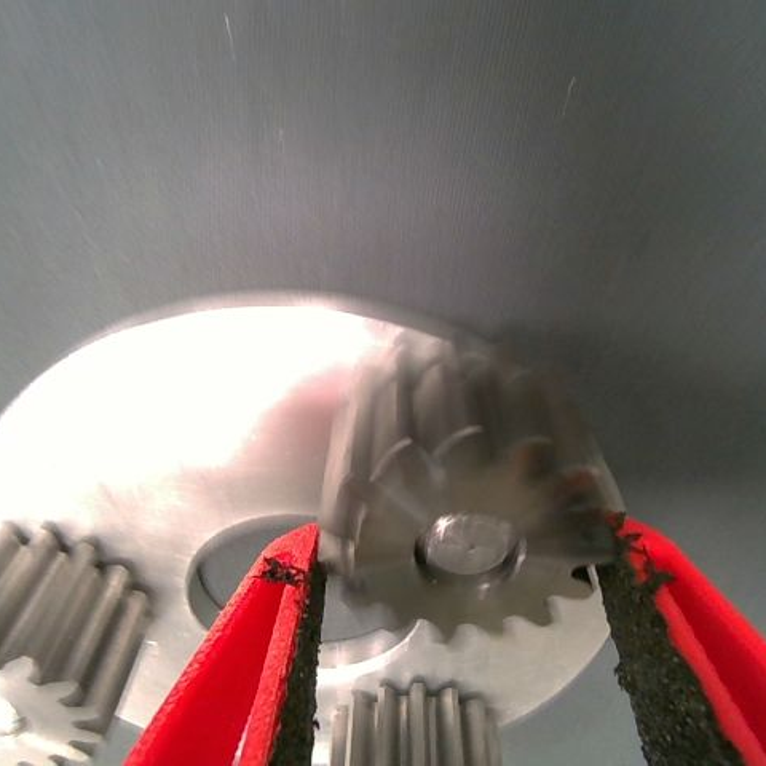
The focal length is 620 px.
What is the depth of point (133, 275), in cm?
9.9
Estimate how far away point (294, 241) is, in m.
0.097
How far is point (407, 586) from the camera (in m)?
0.085
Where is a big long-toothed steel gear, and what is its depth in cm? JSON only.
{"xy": [469, 485], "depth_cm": 7.8}
